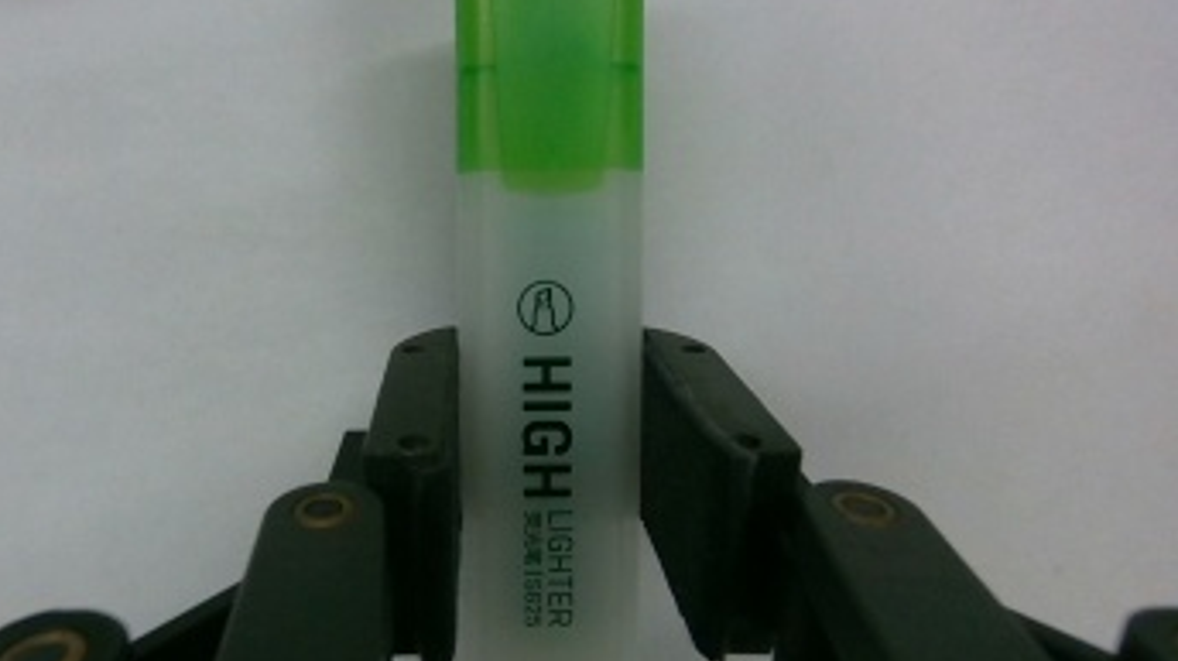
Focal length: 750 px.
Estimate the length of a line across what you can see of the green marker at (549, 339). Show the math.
Actual size ≈ 2.2 cm
Endpoints: (460, 339), (638, 339)
Size in pixels = 638 − 460 = 178 px
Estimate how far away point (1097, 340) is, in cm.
13.6
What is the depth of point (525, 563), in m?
0.09
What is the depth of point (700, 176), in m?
0.14
